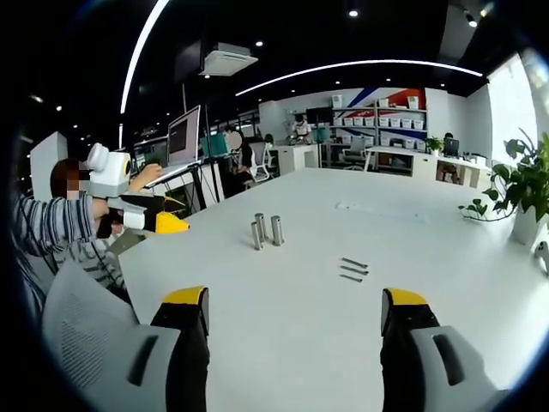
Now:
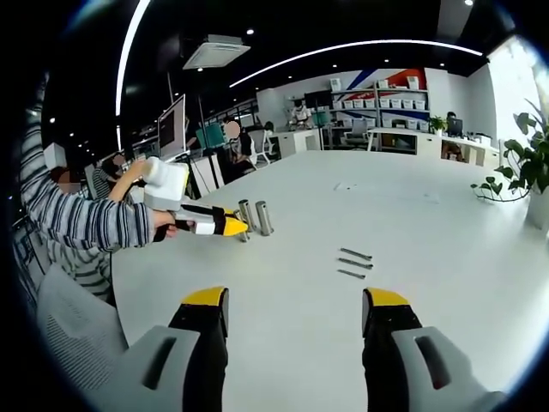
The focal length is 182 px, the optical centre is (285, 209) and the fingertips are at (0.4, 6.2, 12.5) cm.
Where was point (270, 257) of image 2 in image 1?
[283, 264]
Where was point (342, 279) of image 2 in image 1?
[343, 282]
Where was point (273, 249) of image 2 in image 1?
[284, 257]
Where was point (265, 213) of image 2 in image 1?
[279, 226]
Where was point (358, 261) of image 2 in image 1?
[356, 268]
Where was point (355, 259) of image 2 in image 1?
[354, 267]
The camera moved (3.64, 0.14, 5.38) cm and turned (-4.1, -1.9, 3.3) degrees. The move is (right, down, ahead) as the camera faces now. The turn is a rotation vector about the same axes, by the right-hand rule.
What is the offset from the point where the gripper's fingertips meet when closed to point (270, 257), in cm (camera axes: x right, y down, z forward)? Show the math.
Match in image 1: (283, 264)
Lens distortion: small
Without the rotation = (283, 264) rotated by (4.1, 1.9, -3.3) degrees = (292, 250)
Parallax in x = 292 - 270 = 22 px
Pixels from centre = 292 - 285 = 7 px
Depth = (focal length · move right - pixels from centre · move ahead) / parallax = (182 · 3.64 - 7 · 5.38) / 22 = (662.48 - 37.66) / 22 = 624.82 / 22 = 28.4 cm
Right of the camera ≈ -2.4 cm
Down from the camera ≈ 7.7 cm
Offset = (right, down, depth) - fingertips = (-2.4, 7.7, 28.4) - (0.4, 6.2, 12.5) = (-2.8, 1.5, 15.9) cm
If I closed now, would that point be between the fingertips? no
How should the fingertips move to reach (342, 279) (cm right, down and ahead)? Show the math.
Match in image 1: (343, 282)
Lens distortion: too large to triangulate
Depth ≈ 22.1 cm
Right of the camera ≈ 7.5 cm
Down from the camera ≈ 9.2 cm
Offset = (right, down, depth) - fingertips = (7.5, 9.2, 22.1) - (0.4, 6.2, 12.5) = (7.1, 3.0, 9.6) cm
If I closed now, would that point be between the fingertips? no
